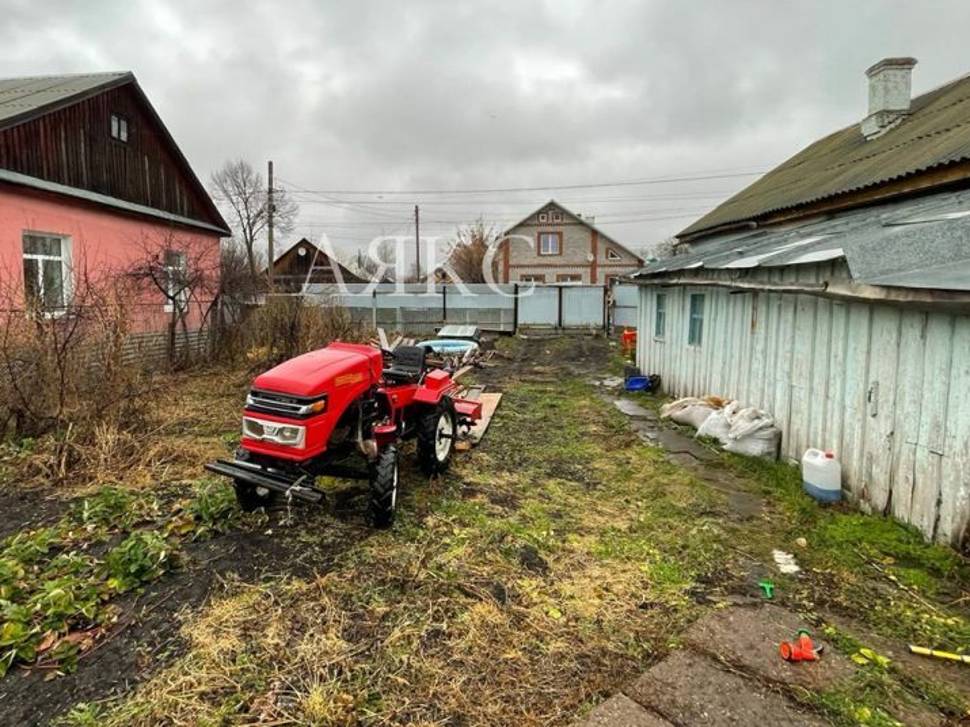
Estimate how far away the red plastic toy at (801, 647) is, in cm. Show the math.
Endpoints: (778, 647), (823, 647)
Real span ≈ 20.2 cm
Span in pixels = 823 - 778 = 45 px
Focal length ≈ 490 px
Depth = focal length × real span / span in pixels = 490 × 20.2 / 45 = 220.0 cm
